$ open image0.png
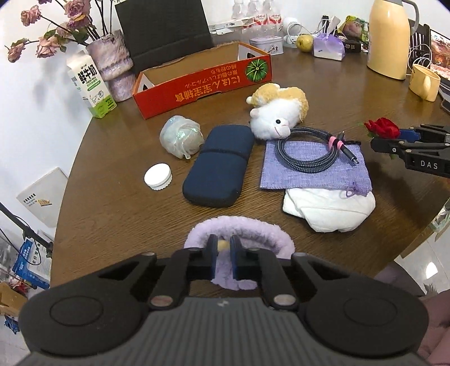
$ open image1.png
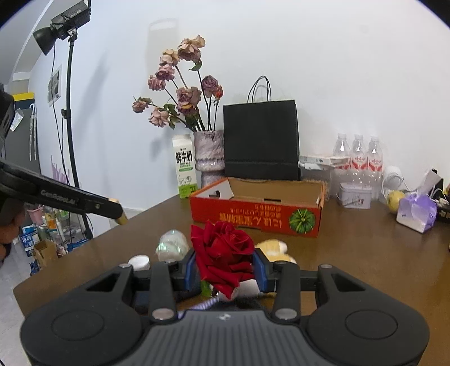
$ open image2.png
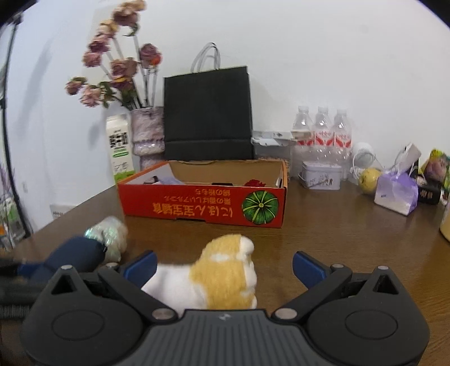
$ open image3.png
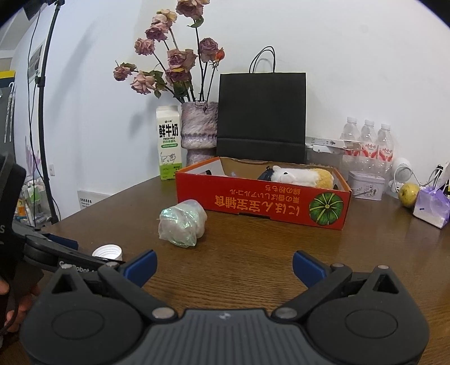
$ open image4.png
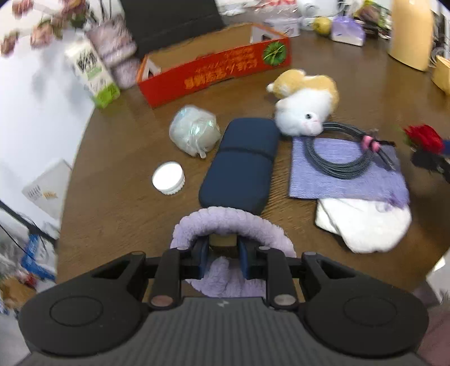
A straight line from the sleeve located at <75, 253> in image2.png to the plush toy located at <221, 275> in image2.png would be 159 mm long.
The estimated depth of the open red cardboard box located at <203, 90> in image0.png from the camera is 448 mm.
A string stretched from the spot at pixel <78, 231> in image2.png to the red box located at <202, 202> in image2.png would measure 272 mm.
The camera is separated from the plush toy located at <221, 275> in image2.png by 164 mm.
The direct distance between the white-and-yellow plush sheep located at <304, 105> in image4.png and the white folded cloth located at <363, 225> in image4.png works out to 154 mm.
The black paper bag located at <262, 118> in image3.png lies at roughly 544 mm from the camera.
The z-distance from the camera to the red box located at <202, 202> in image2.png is 357 mm.
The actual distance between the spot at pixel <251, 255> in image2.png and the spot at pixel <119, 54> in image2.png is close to 872 mm.
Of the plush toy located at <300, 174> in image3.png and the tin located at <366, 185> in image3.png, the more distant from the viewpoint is the tin.
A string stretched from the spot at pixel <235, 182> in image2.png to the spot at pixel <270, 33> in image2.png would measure 512 mm.
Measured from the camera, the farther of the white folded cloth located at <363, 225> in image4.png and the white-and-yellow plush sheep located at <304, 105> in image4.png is the white-and-yellow plush sheep.
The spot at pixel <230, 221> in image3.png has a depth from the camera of 369 mm.
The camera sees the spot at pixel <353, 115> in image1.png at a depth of 591 mm.
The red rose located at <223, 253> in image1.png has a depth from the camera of 124 mm.
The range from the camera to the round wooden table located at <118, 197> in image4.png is 288 mm.
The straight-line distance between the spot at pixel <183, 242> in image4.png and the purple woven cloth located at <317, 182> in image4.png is 157 mm.
